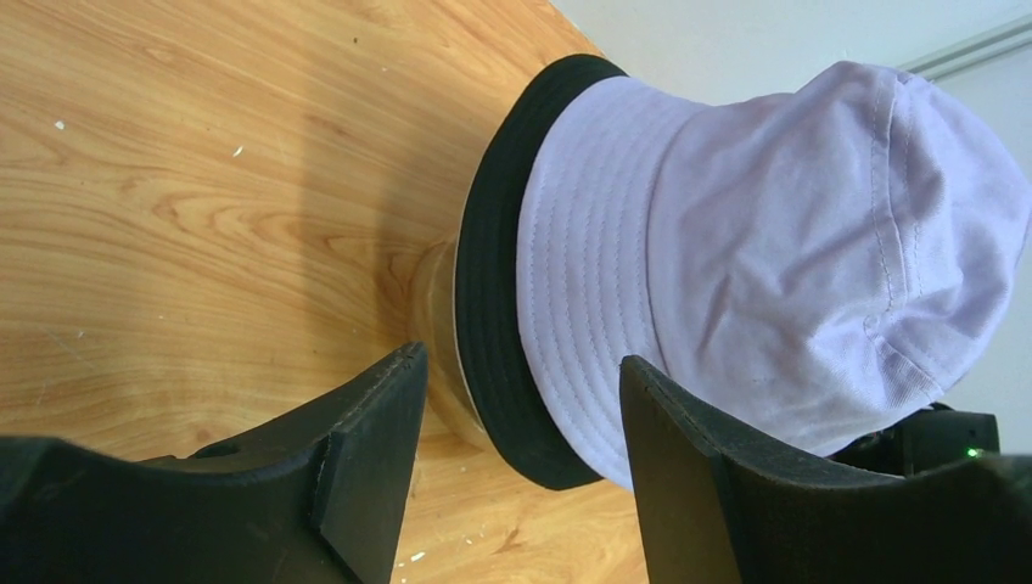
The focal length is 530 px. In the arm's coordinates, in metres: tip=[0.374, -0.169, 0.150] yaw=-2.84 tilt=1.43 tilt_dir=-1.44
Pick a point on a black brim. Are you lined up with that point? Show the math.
Black brim: pixel (532, 444)
Spot straight below the gripper: (278, 428)
Gap right in the picture ≈ 0.078 m
Gap up in the picture ≈ -0.002 m
Picture right, in the arm's axes = (cos(yaw), sin(yaw)) = (cos(-2.84), sin(-2.84)) = (-0.955, -0.297)
Picture up, in the arm's axes = (-sin(yaw), cos(yaw)) = (0.297, -0.955)
Move = gap right * picture right + gap up * picture up = 0.078 * (-0.955, -0.297) + (-0.002) * (0.297, -0.955) = (-0.075, -0.021) m
New position = tip + move = (0.374, -0.169) + (-0.075, -0.021) = (0.299, -0.190) m
Length of the move = sqrt((-0.075)^2 + (-0.021)^2) = 0.078 m
Lined up (within 0.02 m)? 0.078 >= 0.02, so no
